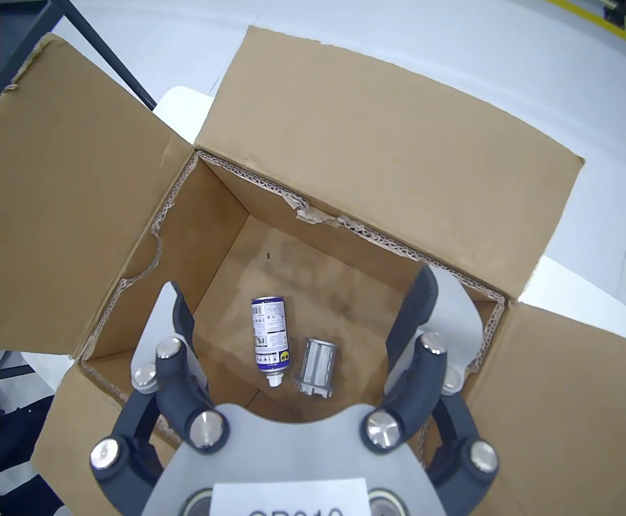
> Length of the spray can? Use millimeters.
roughly 114mm
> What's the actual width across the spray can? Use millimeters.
roughly 44mm
